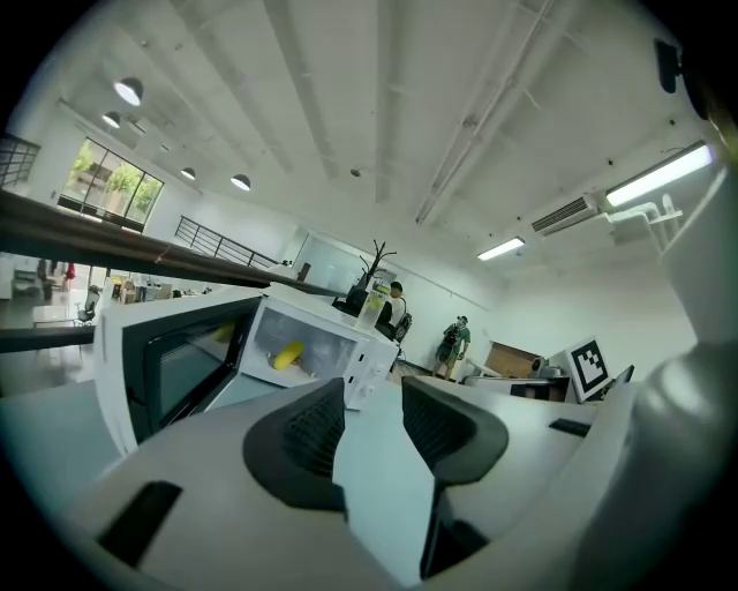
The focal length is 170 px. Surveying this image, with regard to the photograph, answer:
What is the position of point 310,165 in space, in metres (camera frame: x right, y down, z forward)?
(-1.509, -3.319, 3.773)

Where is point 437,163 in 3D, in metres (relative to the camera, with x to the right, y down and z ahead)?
(1.121, -2.161, 2.371)

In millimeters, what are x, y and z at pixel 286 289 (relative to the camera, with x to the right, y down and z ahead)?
(-297, -19, 590)

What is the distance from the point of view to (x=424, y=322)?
4208 millimetres

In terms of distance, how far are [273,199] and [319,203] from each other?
1.444 meters

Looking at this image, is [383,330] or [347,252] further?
[347,252]

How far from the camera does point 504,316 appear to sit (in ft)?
12.123

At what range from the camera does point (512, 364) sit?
302.2 cm

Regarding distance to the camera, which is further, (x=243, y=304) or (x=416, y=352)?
(x=416, y=352)

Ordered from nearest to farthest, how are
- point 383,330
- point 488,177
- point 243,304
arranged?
1. point 243,304
2. point 383,330
3. point 488,177

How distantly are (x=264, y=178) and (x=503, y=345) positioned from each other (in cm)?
801.1

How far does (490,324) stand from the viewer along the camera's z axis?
4041 millimetres

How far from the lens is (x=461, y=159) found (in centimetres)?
185.8

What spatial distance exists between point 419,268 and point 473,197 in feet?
6.662

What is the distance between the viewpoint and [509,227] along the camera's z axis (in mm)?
2687

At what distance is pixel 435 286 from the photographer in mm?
4208

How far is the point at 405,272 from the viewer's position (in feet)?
14.036

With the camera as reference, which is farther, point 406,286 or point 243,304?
point 406,286

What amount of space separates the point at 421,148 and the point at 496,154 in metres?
1.150

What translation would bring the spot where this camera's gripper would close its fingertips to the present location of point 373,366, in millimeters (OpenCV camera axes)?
(3, 166, 398)

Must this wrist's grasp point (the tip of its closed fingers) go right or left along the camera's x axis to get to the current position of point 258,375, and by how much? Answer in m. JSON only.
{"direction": "left", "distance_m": 0.324}

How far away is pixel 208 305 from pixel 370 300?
0.467 meters

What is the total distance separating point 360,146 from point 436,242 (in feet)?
9.240

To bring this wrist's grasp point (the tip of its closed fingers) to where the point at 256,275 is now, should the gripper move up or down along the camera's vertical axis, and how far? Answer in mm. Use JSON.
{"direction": "up", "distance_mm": 135}

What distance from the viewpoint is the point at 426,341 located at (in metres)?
4.182

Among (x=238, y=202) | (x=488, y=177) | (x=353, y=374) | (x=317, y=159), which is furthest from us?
(x=238, y=202)

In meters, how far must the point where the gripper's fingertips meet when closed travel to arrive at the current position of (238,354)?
0.437
